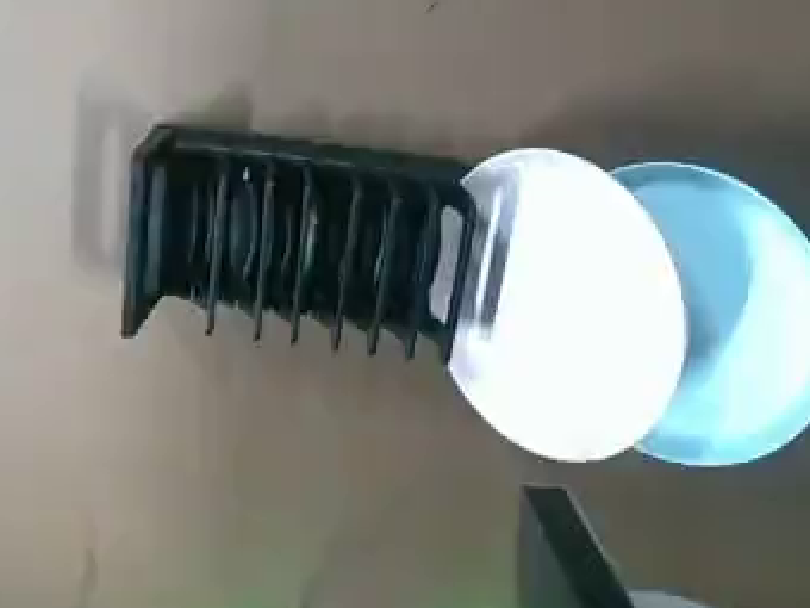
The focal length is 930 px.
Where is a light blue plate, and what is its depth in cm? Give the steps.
Location: (751, 346)
Edges: (720, 173), (746, 460)
Size in the image = √((746 − 720)² + (460 − 173)²) = 288 px
Real size ≈ 17.0 cm
Distance from the camera = focal length × real size / size in the image = 930 × 17.0 / 288 = 54.9 cm
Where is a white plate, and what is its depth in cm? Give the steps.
Location: (568, 301)
Edges: (557, 458), (586, 161)
Size in the image = √((586 − 557)² + (458 − 161)²) = 298 px
Real size ≈ 17.8 cm
Distance from the camera = focal length × real size / size in the image = 930 × 17.8 / 298 = 55.6 cm
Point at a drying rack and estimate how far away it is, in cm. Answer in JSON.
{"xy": [291, 239], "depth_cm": 59.8}
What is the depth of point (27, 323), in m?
0.660
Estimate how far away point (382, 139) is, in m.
0.609
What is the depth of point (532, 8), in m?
0.579
